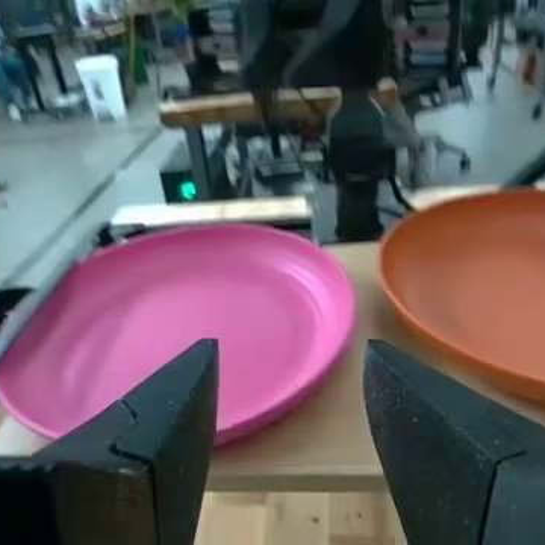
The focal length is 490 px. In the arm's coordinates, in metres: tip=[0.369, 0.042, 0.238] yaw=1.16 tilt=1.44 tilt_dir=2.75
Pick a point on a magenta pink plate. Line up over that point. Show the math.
Magenta pink plate: at (238, 285)
Where the gripper would land: below the picture
Error right in the picture: about -0.031 m
Error up in the picture: about 0.188 m
Picture right, in the arm's axes = (cos(yaw), sin(yaw)) = (cos(1.16), sin(1.16)) = (0.399, 0.917)
Picture up, in the arm's axes = (-sin(yaw), cos(yaw)) = (-0.917, 0.399)
Move = error right * picture right + error up * picture up = -0.031 * (0.399, 0.917) + 0.188 * (-0.917, 0.399) = (-0.185, 0.047) m
Target = tip + move = (0.369, 0.042) + (-0.185, 0.047) = (0.184, 0.089) m
Distance to move = sqrt((-0.185)^2 + 0.047^2) = 0.191 m
Lined up to begin with (within 0.02 m)? 0.191 >= 0.02, so no
